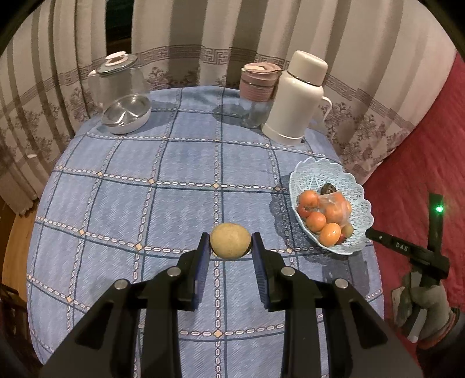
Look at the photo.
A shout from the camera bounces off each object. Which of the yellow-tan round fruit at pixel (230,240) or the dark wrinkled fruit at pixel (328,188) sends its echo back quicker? the yellow-tan round fruit
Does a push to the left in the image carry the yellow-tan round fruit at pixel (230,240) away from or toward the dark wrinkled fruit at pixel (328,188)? away from
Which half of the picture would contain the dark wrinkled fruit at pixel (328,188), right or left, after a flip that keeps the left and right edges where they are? right
